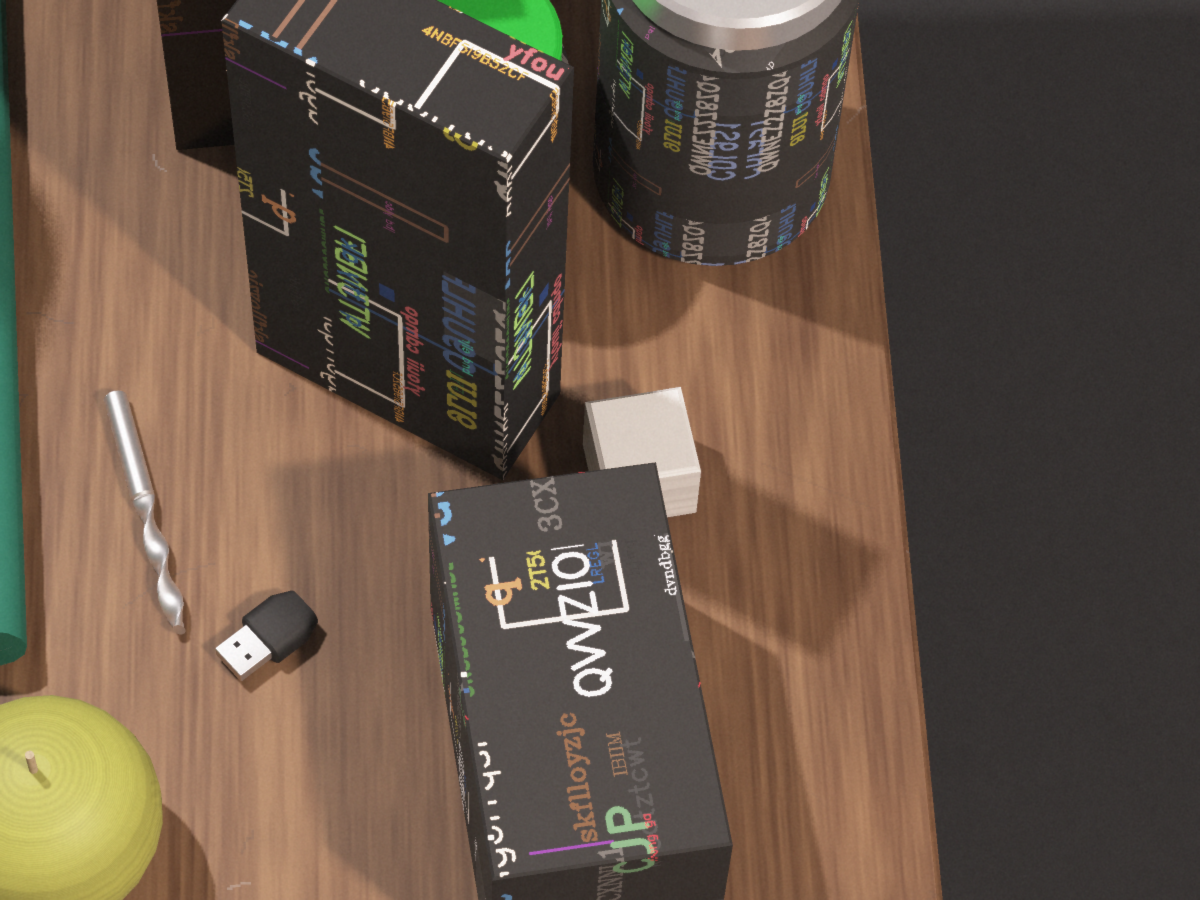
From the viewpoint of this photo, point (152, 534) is 109.7 centimeters away.
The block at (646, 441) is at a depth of 109.0 centimeters.
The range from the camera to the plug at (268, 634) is 107.8 centimeters.
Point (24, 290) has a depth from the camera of 114.3 centimeters.
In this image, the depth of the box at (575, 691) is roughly 99.9 centimeters.
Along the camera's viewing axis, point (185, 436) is 112.0 centimeters out.
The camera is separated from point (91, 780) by 100.2 centimeters.
